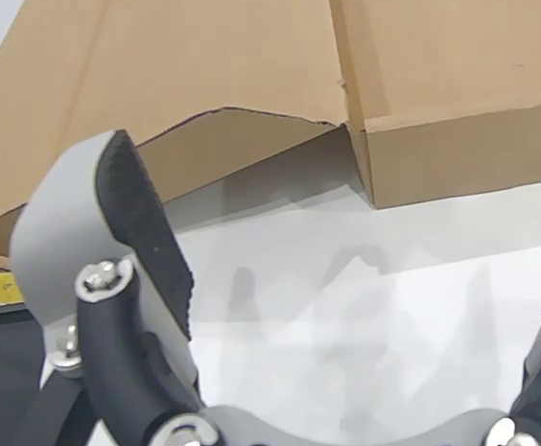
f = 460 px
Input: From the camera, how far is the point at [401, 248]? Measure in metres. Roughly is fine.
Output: 0.23 metres
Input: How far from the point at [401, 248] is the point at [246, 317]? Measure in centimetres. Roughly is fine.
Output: 8 centimetres
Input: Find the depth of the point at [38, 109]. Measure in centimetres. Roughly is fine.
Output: 33 centimetres
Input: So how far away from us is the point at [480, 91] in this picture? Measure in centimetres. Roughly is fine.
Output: 27 centimetres
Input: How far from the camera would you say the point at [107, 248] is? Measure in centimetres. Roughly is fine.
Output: 10 centimetres
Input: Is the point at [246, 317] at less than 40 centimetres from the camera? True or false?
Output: true
